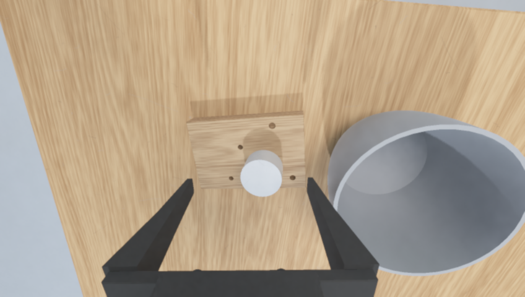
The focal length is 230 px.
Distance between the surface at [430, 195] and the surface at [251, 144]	18.7 cm
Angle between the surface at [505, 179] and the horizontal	89 deg
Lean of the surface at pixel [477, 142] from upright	4 deg
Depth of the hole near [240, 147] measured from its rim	0.8 cm
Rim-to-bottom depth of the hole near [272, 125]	0.6 cm
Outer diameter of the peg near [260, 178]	4.1 cm
